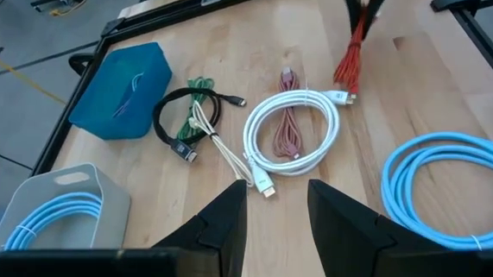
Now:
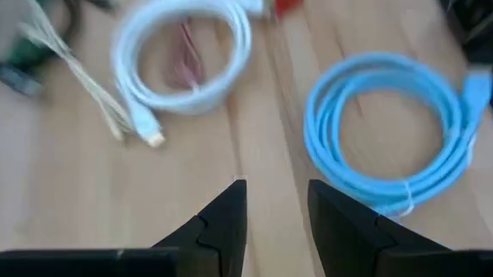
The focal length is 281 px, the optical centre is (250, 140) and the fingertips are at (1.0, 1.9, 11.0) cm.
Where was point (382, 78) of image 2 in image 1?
[451, 151]
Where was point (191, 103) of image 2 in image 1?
[293, 167]
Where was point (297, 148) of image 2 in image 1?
[377, 205]
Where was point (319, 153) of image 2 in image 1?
[395, 210]
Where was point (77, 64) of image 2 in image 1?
[219, 140]
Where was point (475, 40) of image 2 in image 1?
out of view
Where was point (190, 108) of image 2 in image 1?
[292, 171]
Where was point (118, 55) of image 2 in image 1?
[244, 134]
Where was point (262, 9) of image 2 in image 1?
[346, 102]
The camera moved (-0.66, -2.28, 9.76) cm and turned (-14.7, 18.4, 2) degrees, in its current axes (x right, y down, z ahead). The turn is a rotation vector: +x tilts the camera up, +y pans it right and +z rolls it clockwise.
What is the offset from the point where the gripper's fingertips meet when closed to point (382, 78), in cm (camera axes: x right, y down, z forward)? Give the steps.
In image 1: (451, 151)
Lens distortion: small
Without the rotation = (451, 151) rotated by (14.7, -18.4, -2) degrees = (339, 76)
Disparity in x = 339 - 382 = -43 px
Pixels from centre = 339 - 250 = 89 px
Depth = (focal length * move right - pixels from centre * move ahead) / disparity = (281 * (-0.66) - 89 * 9.76) / (-43) = (-185.46 - 868.64) / (-43) = -1054.1 / (-43) = 24.5 cm
Right of the camera = (x - centre x) * depth / focal length = (382 - 250) * 24.5 / 281 = 11.5 cm
Down from the camera = (y - centre y) * depth / focal length = (78 - 140) * 24.5 / 281 = -5.4 cm
Offset = (right, down, depth) - fingertips = (11.5, -5.4, 24.5) - (1.0, 1.9, 11.0) = (10.5, -7.3, 13.5) cm
Is that point where the fingertips would close? no
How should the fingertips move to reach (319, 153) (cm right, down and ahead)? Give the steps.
In image 1: (395, 210)
Lens distortion: small
Without the rotation = (395, 210) rotated by (14.7, -18.4, -2) degrees = (292, 130)
Disparity in x = 292 - 319 = -27 px
Pixels from centre = 292 - 250 = 42 px
Depth = (focal length * move right - pixels from centre * move ahead) / disparity = (281 * (-0.66) - 42 * 9.76) / (-27) = (-185.46 - 409.92) / (-27) = -595.38 / (-27) = 22.1 cm
Right of the camera = (x - centre x) * depth / focal length = (319 - 250) * 22.1 / 281 = 5.4 cm
Down from the camera = (y - centre y) * depth / focal length = (153 - 140) * 22.1 / 281 = 1.0 cm
Offset = (right, down, depth) - fingertips = (5.4, 1.0, 22.1) - (1.0, 1.9, 11.0) = (4.4, -0.9, 11.1) cm
Is that point where the fingertips would close? no
